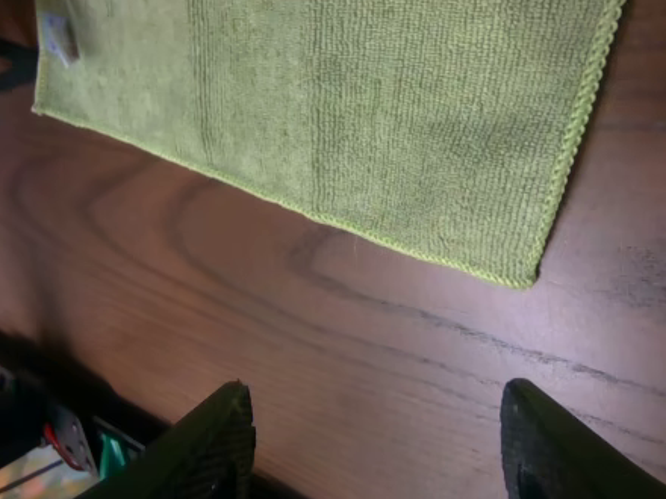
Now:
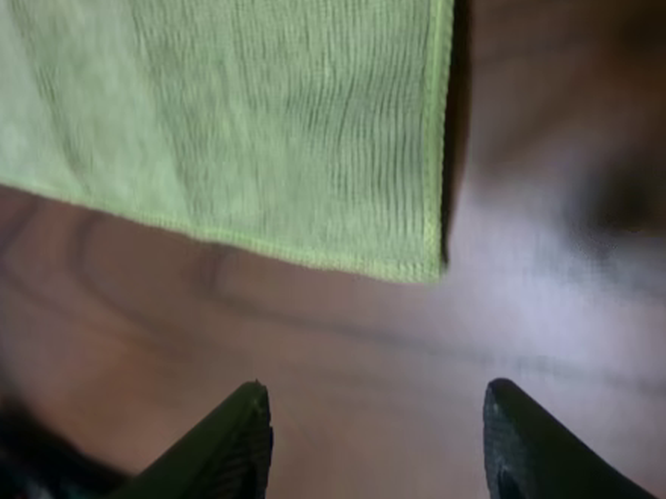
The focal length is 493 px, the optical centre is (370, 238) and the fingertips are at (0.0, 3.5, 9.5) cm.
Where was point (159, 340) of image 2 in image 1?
[237, 301]
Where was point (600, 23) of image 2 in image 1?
out of view
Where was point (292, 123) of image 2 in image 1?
[434, 142]
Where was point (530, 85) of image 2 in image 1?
[643, 153]
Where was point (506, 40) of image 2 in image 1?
[635, 114]
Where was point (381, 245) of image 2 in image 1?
[492, 252]
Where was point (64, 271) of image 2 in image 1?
[155, 227]
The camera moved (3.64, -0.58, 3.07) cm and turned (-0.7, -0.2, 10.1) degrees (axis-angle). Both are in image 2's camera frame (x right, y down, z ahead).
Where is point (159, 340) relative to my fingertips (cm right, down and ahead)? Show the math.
Same point in image 1: (237, 301)
Lens distortion: small
With the camera's turn undone = (237, 301) rotated by (0.7, 0.2, -10.1) degrees = (252, 317)
Shift in x = 252 - 159 = 93 px
Pixels from centre = 252 - 370 = -118 px
Depth = (focal length * move right - pixels from centre * move ahead) / shift = (493 * 3.64 - (-118) * 3.07) / 93 = (1794.52 - (-362.26)) / 93 = 2156.78 / 93 = 23.2 cm
Right of the camera ≈ -10.0 cm
Down from the camera ≈ 4.9 cm
Offset = (right, down, depth) - fingertips = (-10.0, 4.9, 23.2) - (0.0, 3.5, 9.5) = (-10.0, 1.4, 13.7) cm
Between the fingers? no
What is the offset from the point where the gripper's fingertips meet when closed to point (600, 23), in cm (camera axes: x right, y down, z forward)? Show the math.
Same point in image 1: out of view, so can't triangulate
Depth ≈ 9.1 cm
Right of the camera = (x - centre x) * depth / focal length = (600 - 370) * 9.1 / 493 = 4.2 cm
Down from the camera = (y - centre y) * depth / focal length = (23 - 238) * 9.1 / 493 = -4.0 cm
Offset = (right, down, depth) - fingertips = (4.2, -4.0, 9.1) - (0.0, 3.5, 9.5) = (4.2, -7.5, -0.4) cm
Between the fingers? no
